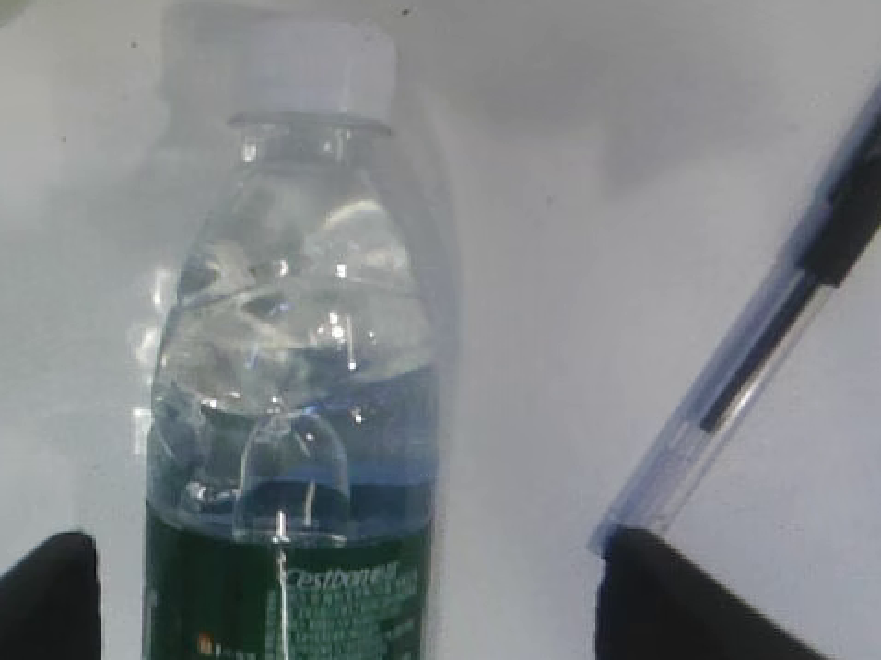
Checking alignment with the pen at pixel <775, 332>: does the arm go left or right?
Right.

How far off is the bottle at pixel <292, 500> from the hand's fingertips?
Distance is 43 millimetres.

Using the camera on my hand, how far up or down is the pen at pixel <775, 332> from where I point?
Looks like 1 millimetre up.

